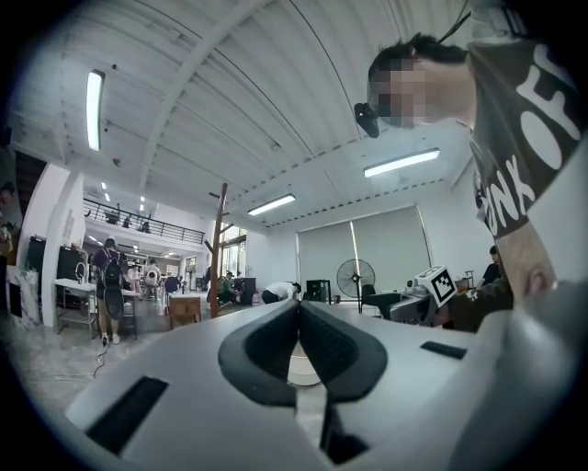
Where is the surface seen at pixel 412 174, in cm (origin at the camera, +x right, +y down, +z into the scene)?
(241.9, -124.3, 222.6)

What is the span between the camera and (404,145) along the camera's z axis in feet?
5.26

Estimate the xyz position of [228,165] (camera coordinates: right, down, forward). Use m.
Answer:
(-1.093, -1.125, 1.985)

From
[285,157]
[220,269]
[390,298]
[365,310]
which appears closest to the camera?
[390,298]

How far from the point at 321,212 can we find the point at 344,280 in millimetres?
2043

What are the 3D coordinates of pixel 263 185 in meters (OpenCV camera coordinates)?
(-0.622, -0.941, 2.536)

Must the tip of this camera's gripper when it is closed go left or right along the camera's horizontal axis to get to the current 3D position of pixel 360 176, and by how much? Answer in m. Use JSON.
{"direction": "right", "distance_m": 1.240}

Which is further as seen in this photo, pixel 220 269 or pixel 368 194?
pixel 220 269

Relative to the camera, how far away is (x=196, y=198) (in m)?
2.76

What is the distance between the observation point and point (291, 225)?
174.43 inches

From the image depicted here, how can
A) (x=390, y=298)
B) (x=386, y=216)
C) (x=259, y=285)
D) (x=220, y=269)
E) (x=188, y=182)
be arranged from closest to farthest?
(x=390, y=298), (x=188, y=182), (x=386, y=216), (x=259, y=285), (x=220, y=269)

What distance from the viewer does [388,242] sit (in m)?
3.08

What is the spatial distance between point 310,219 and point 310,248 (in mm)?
892

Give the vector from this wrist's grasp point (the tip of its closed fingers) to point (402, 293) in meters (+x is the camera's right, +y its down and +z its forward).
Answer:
(0.252, 0.091, 0.162)

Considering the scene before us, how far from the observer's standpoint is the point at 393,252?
297.1 centimetres

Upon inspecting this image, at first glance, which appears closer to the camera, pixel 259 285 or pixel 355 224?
pixel 355 224

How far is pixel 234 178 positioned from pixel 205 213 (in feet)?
4.87

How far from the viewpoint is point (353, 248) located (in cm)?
351.7

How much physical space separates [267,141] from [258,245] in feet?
12.73

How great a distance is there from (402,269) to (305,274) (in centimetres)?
264.0

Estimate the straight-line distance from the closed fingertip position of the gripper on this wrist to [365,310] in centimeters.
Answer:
364.4

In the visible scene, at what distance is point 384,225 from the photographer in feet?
10.41

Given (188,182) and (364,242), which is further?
(364,242)

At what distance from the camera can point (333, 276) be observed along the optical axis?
3652 mm

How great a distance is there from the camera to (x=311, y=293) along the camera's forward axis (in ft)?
10.69

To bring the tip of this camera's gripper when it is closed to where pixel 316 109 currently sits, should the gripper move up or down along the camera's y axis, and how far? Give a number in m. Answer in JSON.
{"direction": "up", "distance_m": 1.463}

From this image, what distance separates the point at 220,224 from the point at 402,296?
812 mm
